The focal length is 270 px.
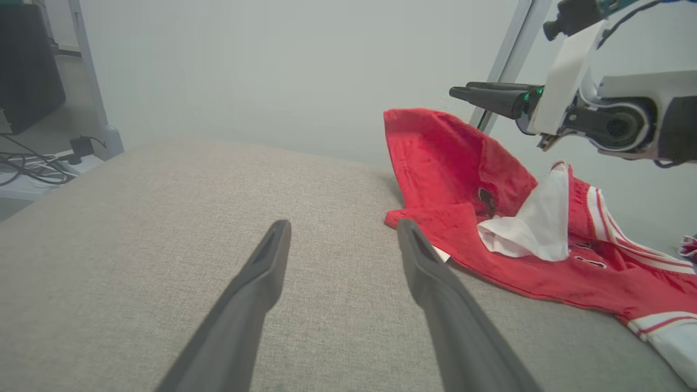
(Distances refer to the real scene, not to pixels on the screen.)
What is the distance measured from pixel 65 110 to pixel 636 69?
2322 millimetres

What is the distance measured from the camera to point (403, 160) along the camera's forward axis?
1.204ft

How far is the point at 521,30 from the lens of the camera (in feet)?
2.009

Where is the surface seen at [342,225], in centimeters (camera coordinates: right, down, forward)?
(-0.6, 3.8, 29.3)

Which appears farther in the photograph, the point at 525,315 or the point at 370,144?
the point at 370,144

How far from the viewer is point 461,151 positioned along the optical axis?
13.71 inches

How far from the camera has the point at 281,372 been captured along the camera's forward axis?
0.558ft

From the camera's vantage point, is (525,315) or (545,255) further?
(545,255)

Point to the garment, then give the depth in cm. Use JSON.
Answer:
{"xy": [451, 163], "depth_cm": 35.9}

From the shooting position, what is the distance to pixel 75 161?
93.4 centimetres

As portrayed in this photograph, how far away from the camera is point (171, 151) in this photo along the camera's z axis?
1.299 feet

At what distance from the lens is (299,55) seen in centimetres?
61.8

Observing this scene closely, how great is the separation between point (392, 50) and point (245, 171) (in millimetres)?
459

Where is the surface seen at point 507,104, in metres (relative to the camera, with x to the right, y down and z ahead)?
(0.164, -0.088, 0.275)

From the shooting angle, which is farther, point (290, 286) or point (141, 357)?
point (290, 286)

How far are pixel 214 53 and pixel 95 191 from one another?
0.446m

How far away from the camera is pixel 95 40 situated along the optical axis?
580 mm

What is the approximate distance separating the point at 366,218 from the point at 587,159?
81.9 cm
